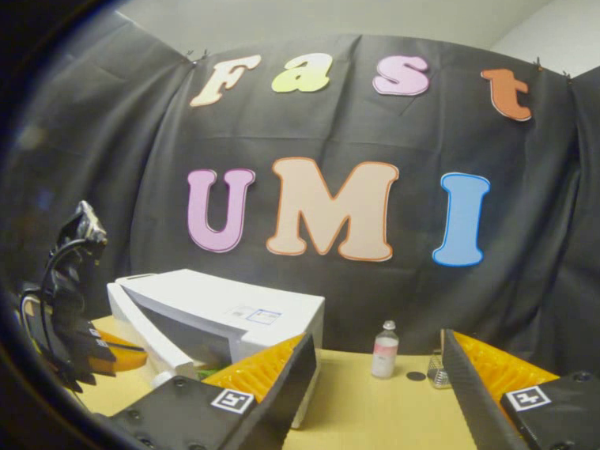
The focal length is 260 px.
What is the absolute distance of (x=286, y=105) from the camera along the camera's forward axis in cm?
81.1

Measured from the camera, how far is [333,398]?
1.508 ft

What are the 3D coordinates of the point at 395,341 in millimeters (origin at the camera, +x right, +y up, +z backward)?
(219, -334, -542)

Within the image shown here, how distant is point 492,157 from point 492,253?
0.348 meters

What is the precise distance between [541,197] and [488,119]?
348 mm

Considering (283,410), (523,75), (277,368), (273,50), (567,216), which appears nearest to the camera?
(283,410)

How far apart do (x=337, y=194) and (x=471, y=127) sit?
50.2 centimetres

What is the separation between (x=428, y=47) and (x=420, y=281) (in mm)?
1002

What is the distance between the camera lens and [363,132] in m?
0.728

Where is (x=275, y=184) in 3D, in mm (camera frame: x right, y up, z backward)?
(-82, 142, -798)

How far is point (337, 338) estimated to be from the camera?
0.714m

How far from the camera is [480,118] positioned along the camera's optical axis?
0.605 metres

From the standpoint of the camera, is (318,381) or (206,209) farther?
(206,209)

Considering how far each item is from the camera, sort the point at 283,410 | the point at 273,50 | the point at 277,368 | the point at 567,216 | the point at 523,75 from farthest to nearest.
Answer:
the point at 273,50
the point at 523,75
the point at 567,216
the point at 277,368
the point at 283,410

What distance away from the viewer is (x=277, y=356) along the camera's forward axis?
124 mm

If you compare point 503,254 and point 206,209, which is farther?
point 206,209

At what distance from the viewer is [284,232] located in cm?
77.9

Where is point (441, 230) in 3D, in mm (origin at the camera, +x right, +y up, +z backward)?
(399, -18, -642)

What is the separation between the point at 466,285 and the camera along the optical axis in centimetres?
60.9

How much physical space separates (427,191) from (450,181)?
82 mm

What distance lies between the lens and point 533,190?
532 mm

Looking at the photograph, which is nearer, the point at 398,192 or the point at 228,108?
the point at 398,192

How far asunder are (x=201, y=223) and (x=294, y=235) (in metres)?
0.352
